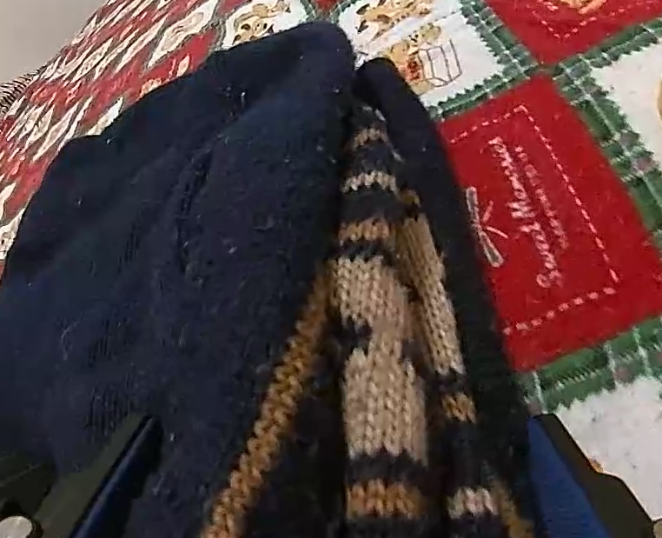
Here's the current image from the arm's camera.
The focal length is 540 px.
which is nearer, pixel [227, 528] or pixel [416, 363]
Pixel [227, 528] is closest.
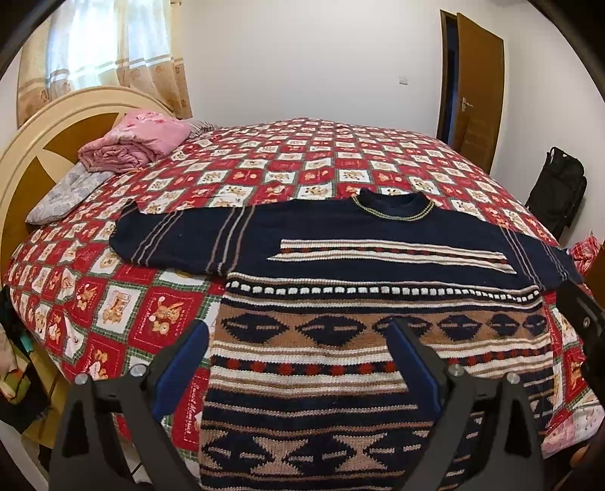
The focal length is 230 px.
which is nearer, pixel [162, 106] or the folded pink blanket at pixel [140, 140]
The folded pink blanket at pixel [140, 140] is closest.
